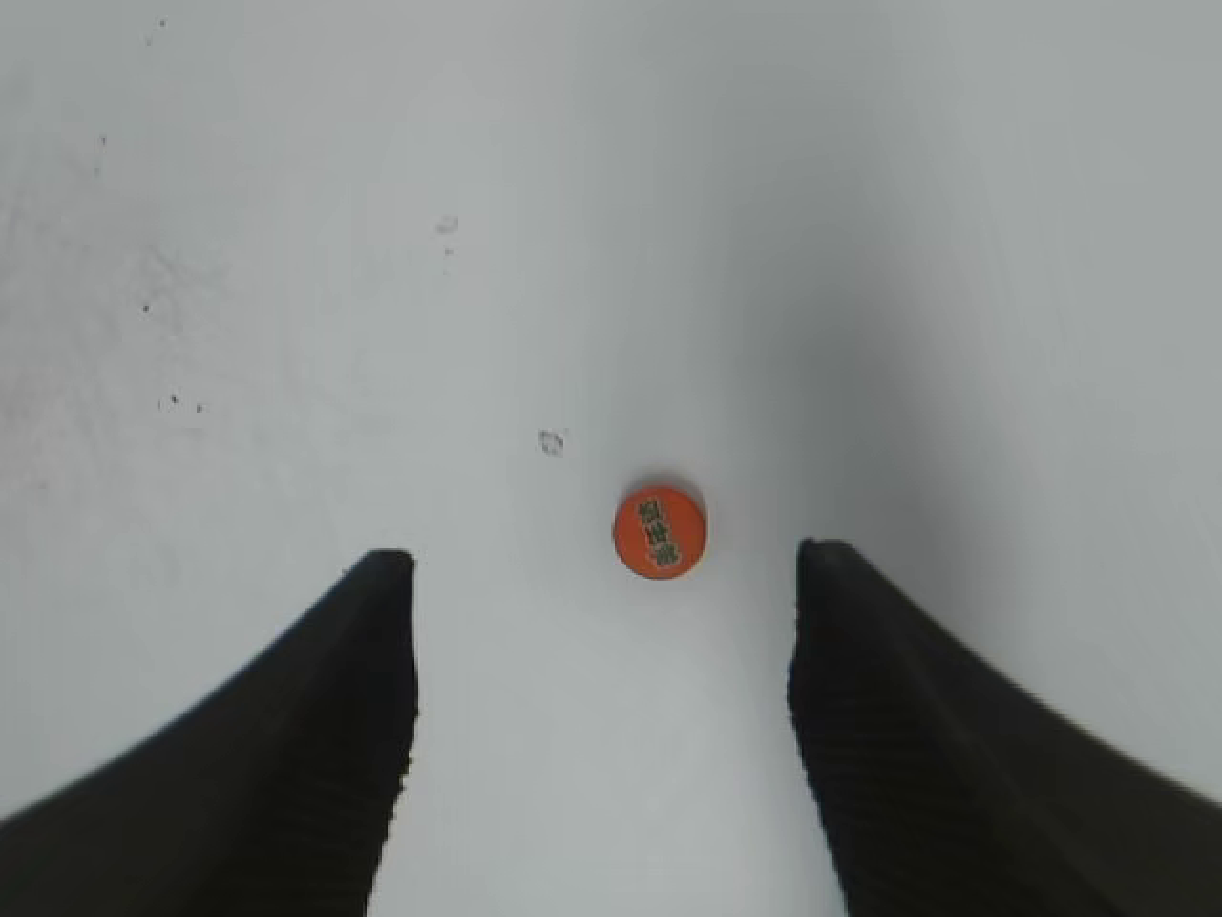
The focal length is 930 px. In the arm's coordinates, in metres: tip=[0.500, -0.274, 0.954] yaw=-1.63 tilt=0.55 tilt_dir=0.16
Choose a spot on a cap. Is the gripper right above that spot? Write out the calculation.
Cap: at (659, 530)
Where the gripper would land: (666, 567)
Error right in the image ~ -0.002 m
Error up in the image ~ 0.011 m
Image right, in the arm's axes = (cos(yaw), sin(yaw)) = (cos(-1.63), sin(-1.63)) = (-0.059, -0.998)
Image up, in the arm's axes = (-sin(yaw), cos(yaw)) = (0.998, -0.059)
Move = error right * image right + error up * image up = -0.002 * (-0.059, -0.998) + 0.011 * (0.998, -0.059) = (0.011, 0.001) m
New position = tip + move = (0.500, -0.274) + (0.011, 0.001) = (0.511, -0.273) m
Distance to move = sqrt(0.011**2 + 0.001**2) = 0.011 m
Lined up (within 0.02 m)? 0.011 < 0.02, so yes
